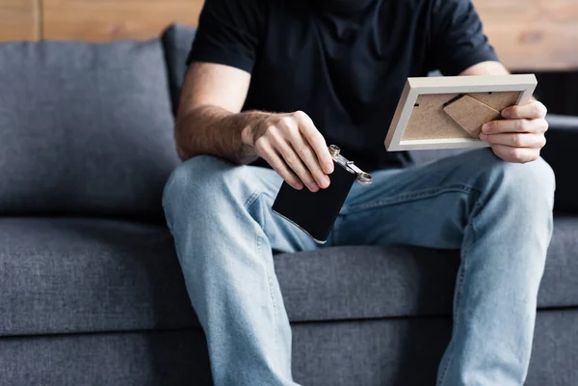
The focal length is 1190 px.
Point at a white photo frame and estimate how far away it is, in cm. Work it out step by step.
Position in the image: (433, 115)
Edge pixels: (386, 136), (535, 76)
Size in the image = sqrt((535 - 386)**2 + (136 - 76)**2) = 161 px
Real size ~ 26.0 cm
Distance from the camera = focal length * real size / size in the image = 1190 * 26.0 / 161 = 192.2 cm
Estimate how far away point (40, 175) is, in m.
2.588
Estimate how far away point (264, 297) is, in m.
2.006
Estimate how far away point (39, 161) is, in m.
2.592
